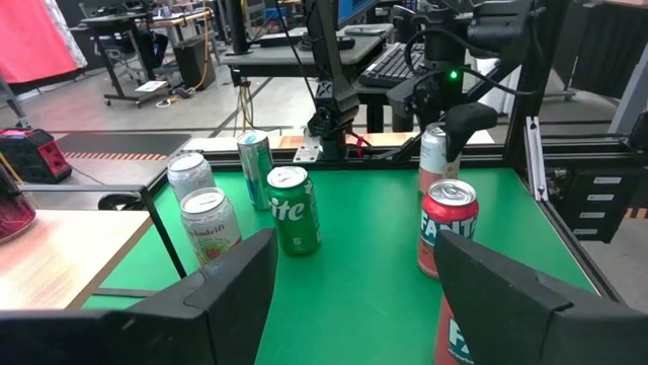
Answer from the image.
From the camera's view, which side of the red can at pixel [451, 207] faces away from the white can at pixel [210, 222], right or left, so a sideways reach there won't hit the white can at pixel [210, 222]?
Right.

If the red can at pixel [451, 207] and the white can at pixel [210, 222] swapped places, which one would move rightward in the picture, the red can at pixel [451, 207] or the white can at pixel [210, 222]?
The white can.

Suppose a hand presses on the camera-view right side of the green Sprite can at pixel [291, 192] and shoves it sideways; will the green Sprite can at pixel [291, 192] go away from the gripper or toward the gripper?
Away from the gripper.

If the green Sprite can at pixel [291, 192] slid straight toward the gripper, which way would it move across this image, right or left?
Right.

